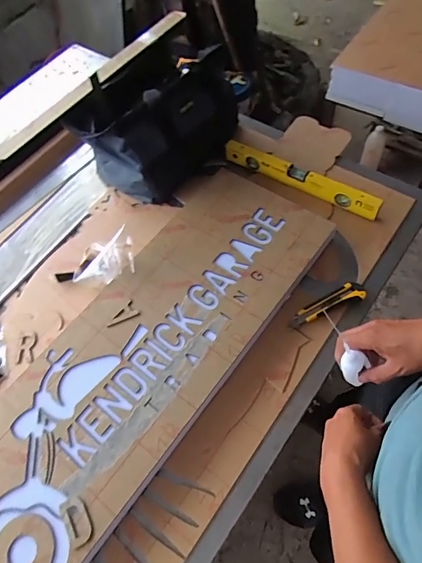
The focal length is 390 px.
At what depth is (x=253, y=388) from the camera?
2.334 feet

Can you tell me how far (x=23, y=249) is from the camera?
919 millimetres

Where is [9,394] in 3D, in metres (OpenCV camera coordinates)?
(-0.367, 0.205, 0.710)

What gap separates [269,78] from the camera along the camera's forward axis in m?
2.091

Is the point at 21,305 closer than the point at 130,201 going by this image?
Yes

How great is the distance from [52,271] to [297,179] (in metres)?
0.595

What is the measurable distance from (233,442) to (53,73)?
3.974ft

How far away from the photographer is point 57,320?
81.8cm

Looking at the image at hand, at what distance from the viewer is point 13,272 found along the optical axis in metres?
0.910

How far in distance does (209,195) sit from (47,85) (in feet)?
2.393

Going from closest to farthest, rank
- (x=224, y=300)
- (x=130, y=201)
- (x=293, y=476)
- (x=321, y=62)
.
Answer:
1. (x=224, y=300)
2. (x=130, y=201)
3. (x=293, y=476)
4. (x=321, y=62)

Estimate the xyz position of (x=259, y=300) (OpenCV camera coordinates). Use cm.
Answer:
(9.3, 3.6, 74.6)

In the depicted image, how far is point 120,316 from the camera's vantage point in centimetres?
75.4

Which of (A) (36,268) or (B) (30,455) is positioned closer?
(B) (30,455)

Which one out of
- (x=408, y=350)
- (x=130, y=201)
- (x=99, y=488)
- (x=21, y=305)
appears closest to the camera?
(x=408, y=350)

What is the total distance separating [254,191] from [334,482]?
1.987 ft

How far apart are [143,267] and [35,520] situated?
46.8 cm

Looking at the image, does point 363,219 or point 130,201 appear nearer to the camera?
point 363,219

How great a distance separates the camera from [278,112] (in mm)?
1900

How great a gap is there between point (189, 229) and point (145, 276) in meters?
0.142

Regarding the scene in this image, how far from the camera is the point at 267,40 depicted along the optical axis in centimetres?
226.4

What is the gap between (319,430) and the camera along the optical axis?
1320mm

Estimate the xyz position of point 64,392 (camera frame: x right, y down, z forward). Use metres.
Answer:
(-0.264, 0.201, 0.704)
